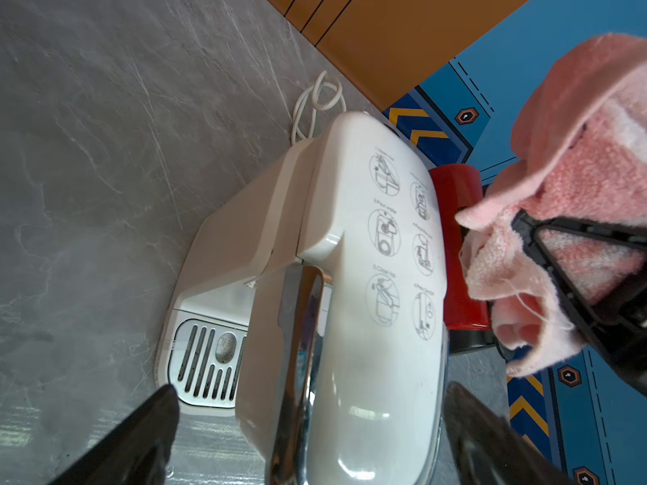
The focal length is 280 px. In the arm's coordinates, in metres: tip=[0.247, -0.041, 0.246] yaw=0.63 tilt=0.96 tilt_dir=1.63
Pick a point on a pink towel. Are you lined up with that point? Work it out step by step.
Pink towel: at (604, 140)
Spot straight below the gripper: (296, 392)
Error right in the picture ≈ 0.108 m
Error up in the picture ≈ 0.098 m
Picture right, in the arm's axes = (cos(yaw), sin(yaw)) = (cos(0.63), sin(0.63)) = (0.808, 0.589)
Picture up, in the arm's axes = (-sin(yaw), cos(yaw)) = (-0.589, 0.808)
Move = error right × picture right + error up × picture up = 0.108 × (0.808, 0.589) + 0.098 × (-0.589, 0.808) = (0.030, 0.143) m
New position = tip + move = (0.247, -0.041) + (0.030, 0.143) = (0.277, 0.102) m
Length of the move = √(0.030² + 0.143²) = 0.146 m
Lined up (within 0.02 m)? 0.146 ≥ 0.02, so no
